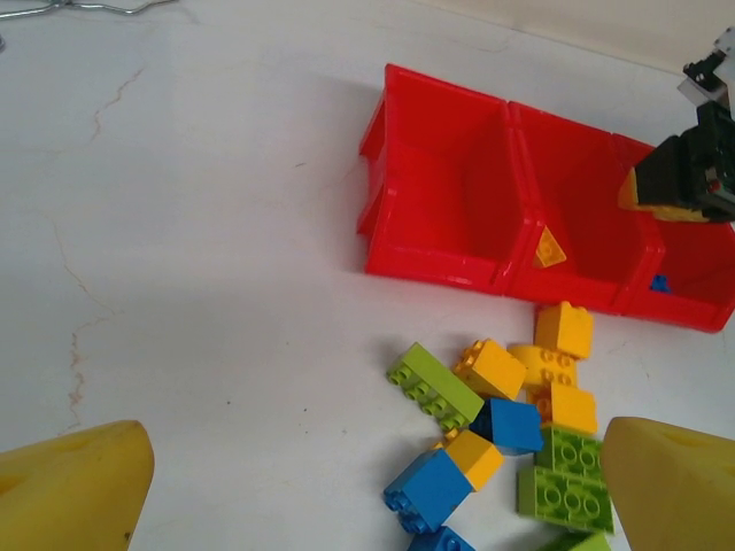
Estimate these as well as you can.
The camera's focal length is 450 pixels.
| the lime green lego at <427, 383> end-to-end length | 6.4 cm |
